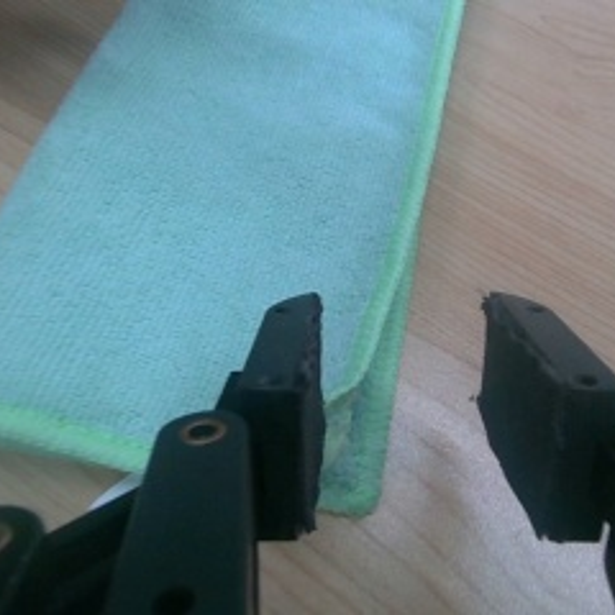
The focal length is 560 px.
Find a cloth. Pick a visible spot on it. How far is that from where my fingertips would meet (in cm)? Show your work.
Where the fingertips would meet: pixel (399, 339), depth ≈ 11.2 cm
Cloth: pixel (201, 208), depth ≈ 17.6 cm
Ahead = object depth − fingertip depth = 17.6 − 11.2 = 6.4 cm
Right of the fingertips ≈ -5.8 cm
Down from the fingertips ≈ -3.8 cm
Distance = √(ahead² + right² + down²) = √(6.4² + (-5.8)² + (-3.8)²) = 9.4 cm
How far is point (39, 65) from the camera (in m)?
0.211
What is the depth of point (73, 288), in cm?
16.1
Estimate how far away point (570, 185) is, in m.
0.179
